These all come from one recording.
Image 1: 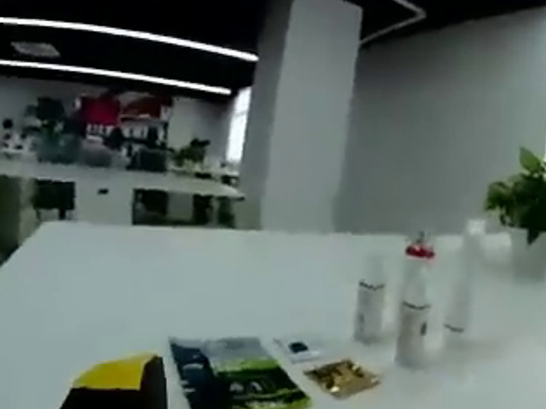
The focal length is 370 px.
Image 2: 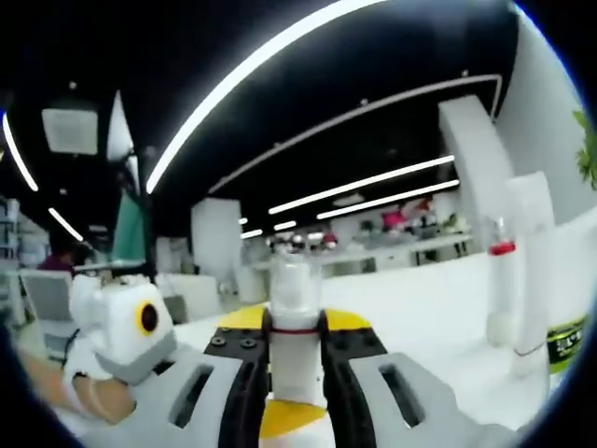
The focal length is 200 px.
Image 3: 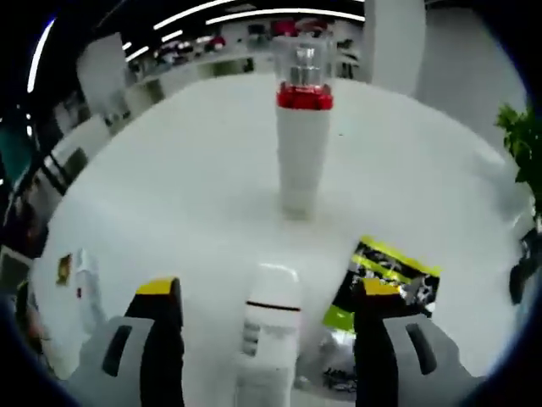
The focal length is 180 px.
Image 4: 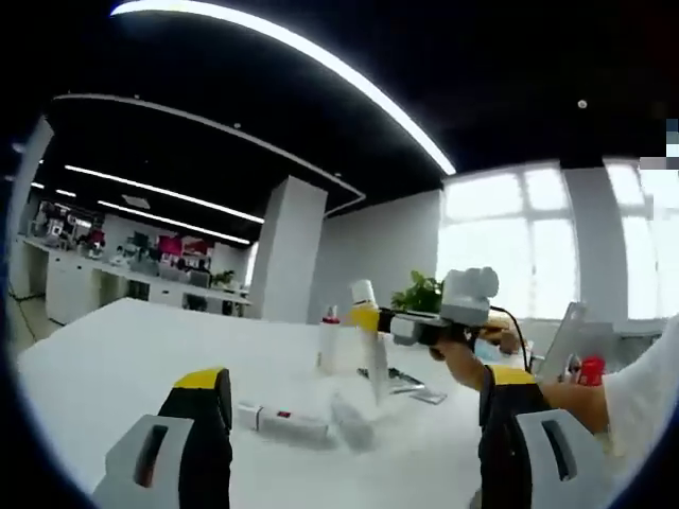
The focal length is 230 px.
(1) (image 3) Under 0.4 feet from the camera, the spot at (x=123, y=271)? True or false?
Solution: false
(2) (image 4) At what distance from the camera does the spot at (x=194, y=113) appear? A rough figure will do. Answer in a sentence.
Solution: Along the camera's viewing axis, the spot at (x=194, y=113) is 5 feet out.
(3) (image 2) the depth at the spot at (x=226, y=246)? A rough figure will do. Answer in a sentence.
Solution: The camera sees the spot at (x=226, y=246) at a depth of 15 feet.
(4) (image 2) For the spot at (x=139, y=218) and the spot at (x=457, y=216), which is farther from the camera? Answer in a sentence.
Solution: Comparing the spot at (x=139, y=218) with the spot at (x=457, y=216), the object at greater depth is the spot at (x=457, y=216).
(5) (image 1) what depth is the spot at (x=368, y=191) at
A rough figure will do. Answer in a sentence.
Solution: Seen from the camera, the spot at (x=368, y=191) lies at a depth of 12 feet.
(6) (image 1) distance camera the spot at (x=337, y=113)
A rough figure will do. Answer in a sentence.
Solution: From where the picture was taken, the spot at (x=337, y=113) is about 10 feet away.
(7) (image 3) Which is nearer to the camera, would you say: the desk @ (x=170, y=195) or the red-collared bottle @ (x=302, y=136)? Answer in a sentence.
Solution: Between the red-collared bottle @ (x=302, y=136) and the desk @ (x=170, y=195), the nearer to the camera turns out to be the red-collared bottle.
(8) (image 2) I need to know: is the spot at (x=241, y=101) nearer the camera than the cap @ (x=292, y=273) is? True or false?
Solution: false
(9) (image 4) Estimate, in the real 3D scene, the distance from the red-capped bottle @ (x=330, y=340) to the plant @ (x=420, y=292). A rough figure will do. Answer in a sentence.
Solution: The direct distance between the red-capped bottle @ (x=330, y=340) and the plant @ (x=420, y=292) works out to 2 feet.
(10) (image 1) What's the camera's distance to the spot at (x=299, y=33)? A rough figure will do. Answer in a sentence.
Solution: The camera sees the spot at (x=299, y=33) at a depth of 9 feet.
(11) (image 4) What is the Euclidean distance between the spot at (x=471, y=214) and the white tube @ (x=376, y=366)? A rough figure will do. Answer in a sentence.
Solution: The 3D distance between the spot at (x=471, y=214) and the white tube @ (x=376, y=366) comes to 8 feet.
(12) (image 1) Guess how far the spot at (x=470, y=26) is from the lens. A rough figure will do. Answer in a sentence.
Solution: The z-distance from the camera to the spot at (x=470, y=26) is 9 feet.
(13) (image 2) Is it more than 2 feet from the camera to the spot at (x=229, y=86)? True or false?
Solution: true
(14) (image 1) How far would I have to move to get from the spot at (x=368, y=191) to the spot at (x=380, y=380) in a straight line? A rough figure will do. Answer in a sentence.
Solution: Between the spot at (x=368, y=191) and the spot at (x=380, y=380), the distance is 12 feet.
